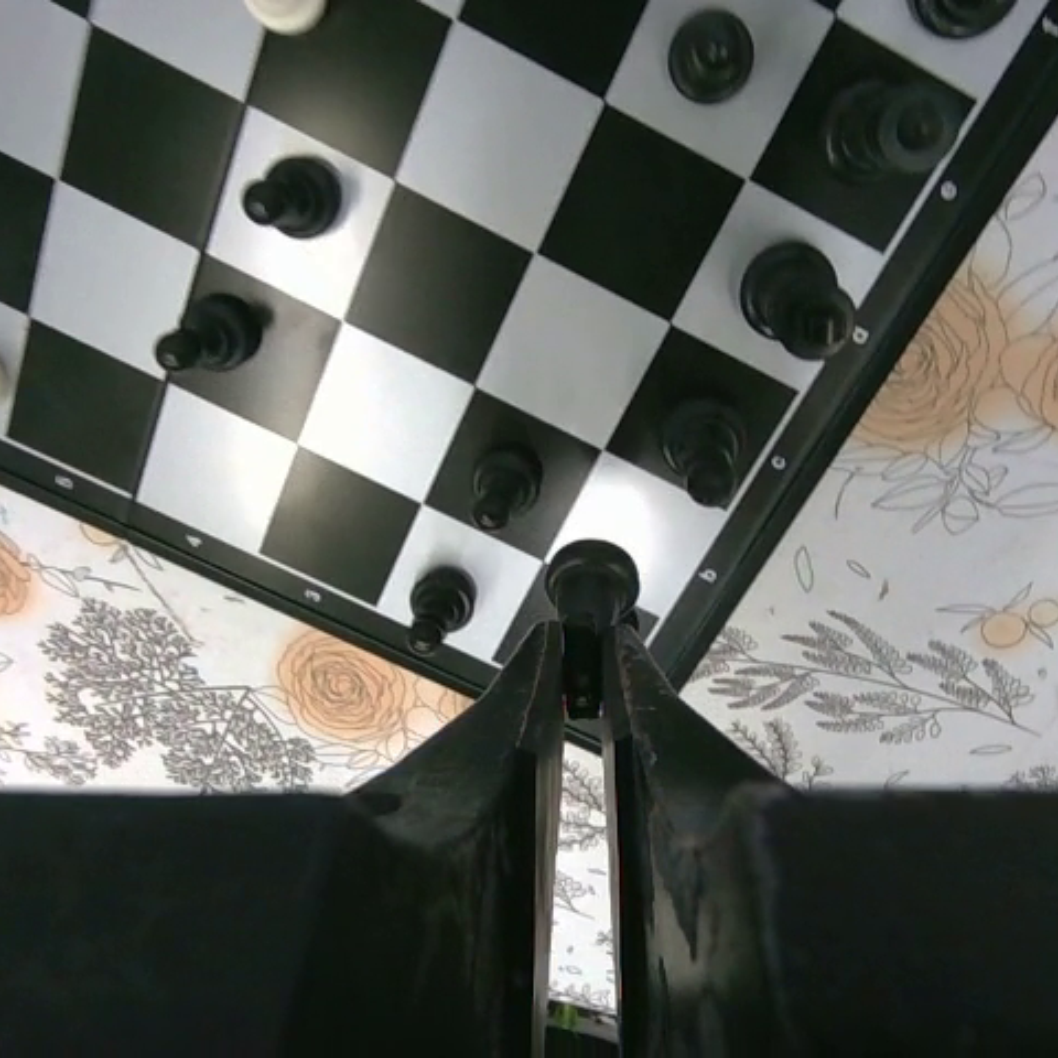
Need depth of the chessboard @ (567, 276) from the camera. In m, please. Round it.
0.18 m

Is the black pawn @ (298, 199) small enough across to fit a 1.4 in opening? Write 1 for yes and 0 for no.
1

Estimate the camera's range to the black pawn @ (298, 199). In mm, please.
167 mm

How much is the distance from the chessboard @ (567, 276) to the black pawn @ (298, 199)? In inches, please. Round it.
2 in

